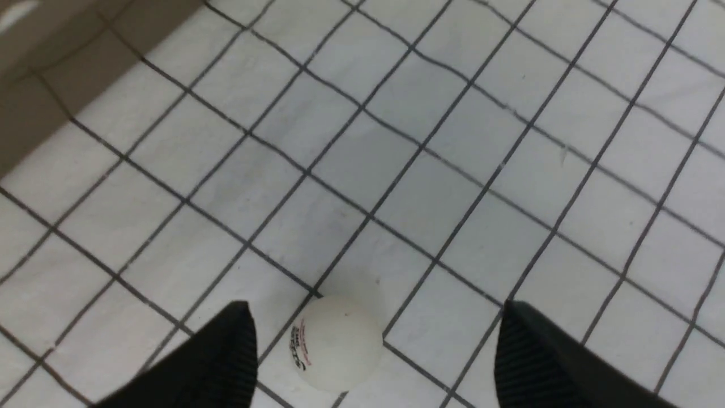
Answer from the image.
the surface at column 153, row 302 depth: 10 inches
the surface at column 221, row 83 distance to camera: 12 inches
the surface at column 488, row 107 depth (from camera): 12 inches
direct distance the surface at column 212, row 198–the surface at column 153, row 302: 2 inches
